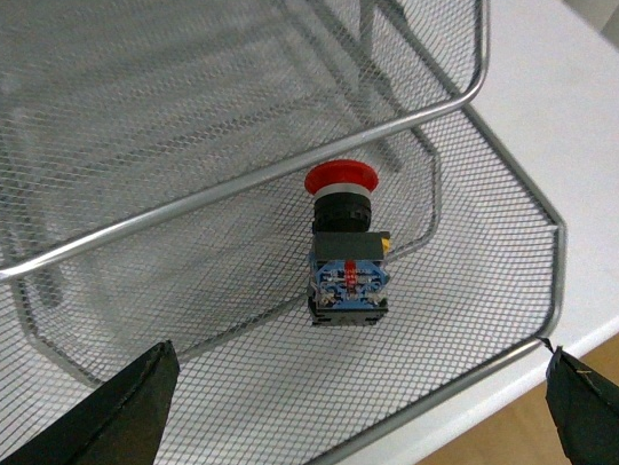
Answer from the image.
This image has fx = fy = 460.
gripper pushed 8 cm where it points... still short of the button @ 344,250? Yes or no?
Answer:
yes
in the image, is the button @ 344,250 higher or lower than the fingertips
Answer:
higher
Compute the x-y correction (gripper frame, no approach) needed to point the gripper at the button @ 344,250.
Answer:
right by 0.6 cm, down by 3.9 cm
